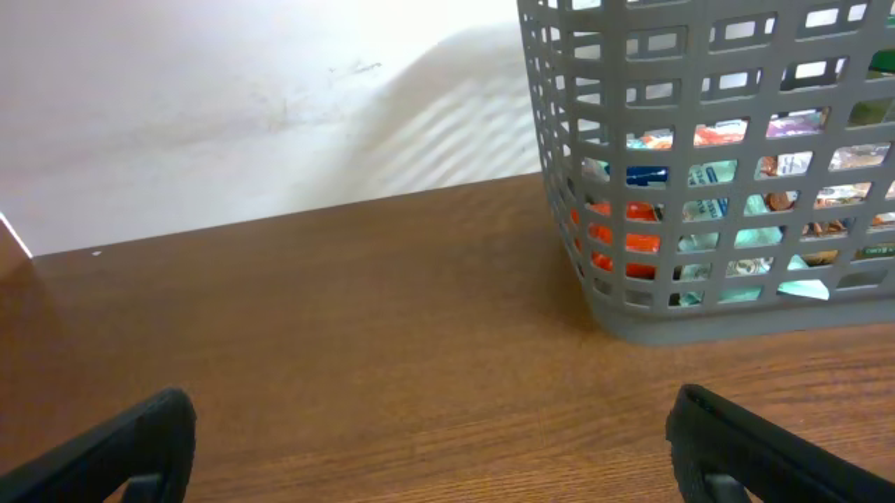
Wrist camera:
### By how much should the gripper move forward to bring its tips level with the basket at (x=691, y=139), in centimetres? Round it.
17

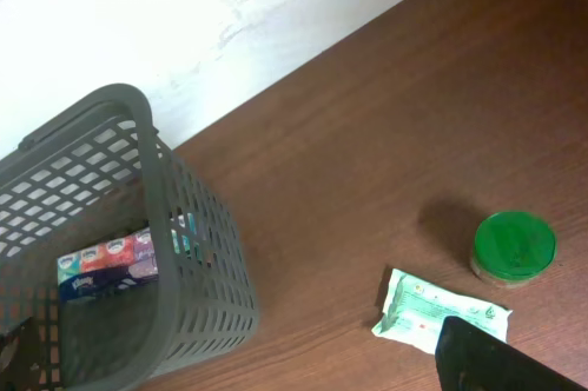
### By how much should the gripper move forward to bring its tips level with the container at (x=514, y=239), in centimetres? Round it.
25

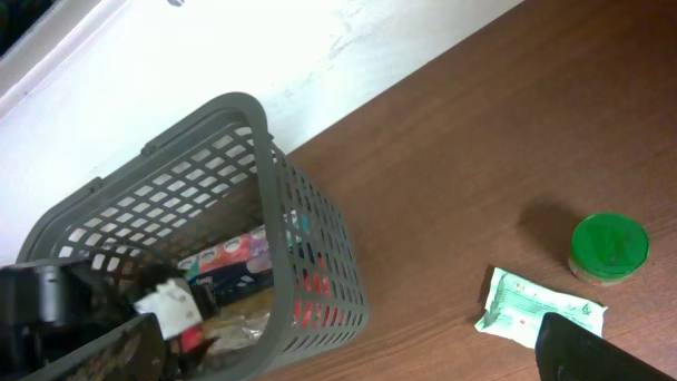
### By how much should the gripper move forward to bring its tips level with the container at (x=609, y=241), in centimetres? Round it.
25

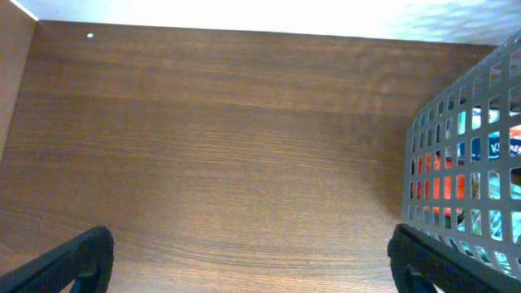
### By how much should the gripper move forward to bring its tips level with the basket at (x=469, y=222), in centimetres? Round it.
13

